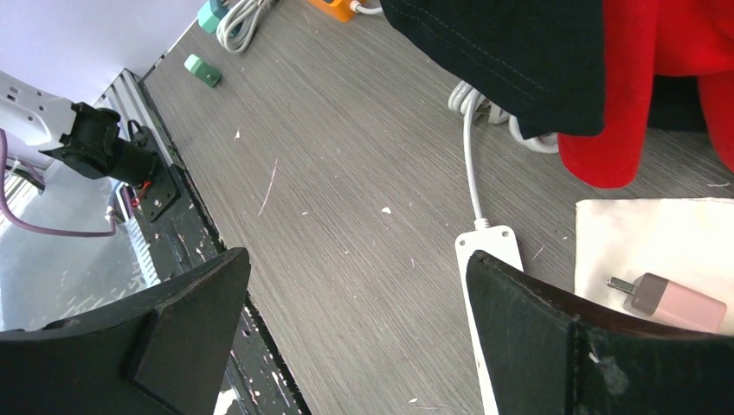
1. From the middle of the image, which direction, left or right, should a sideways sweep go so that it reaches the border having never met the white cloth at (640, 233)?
left
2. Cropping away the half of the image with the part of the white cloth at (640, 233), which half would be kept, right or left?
left
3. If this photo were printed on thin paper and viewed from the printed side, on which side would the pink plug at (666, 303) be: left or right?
right
